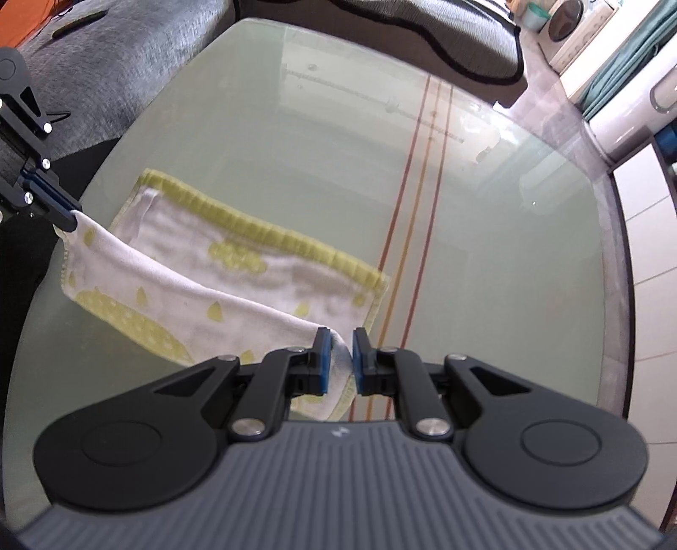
- Looking at this photo, is the spot at (490,290) farther from the camera than the spot at (513,209)?
- No.
- Less than 20 cm from the camera: is that where the grey cushioned seat at (127,55) is?
- No.
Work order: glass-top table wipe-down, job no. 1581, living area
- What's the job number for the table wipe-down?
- The job number is 1581.
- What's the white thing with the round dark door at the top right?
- a front-loading washing machine
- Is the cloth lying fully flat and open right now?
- No, it's partly folded over, with one side held by a gripper.
- Can you measure the grey cushioned seat at (127,55) to the spot at (528,310)?
- 74.1 cm.
- How far is the spot at (499,274) from me, looking through this camera?
- 28.2 cm.
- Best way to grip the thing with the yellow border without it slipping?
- pinch a corner or edge firmly
